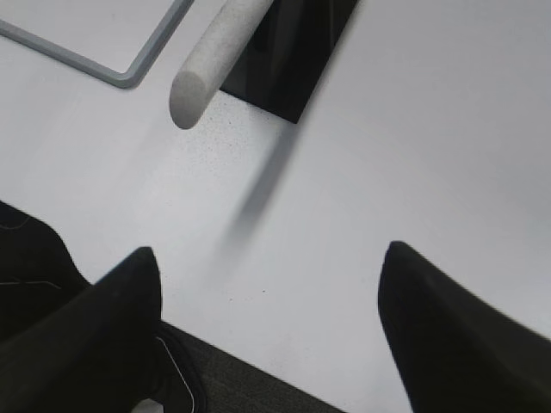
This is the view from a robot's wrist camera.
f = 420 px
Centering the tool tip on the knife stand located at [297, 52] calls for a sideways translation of 1 in to the right.
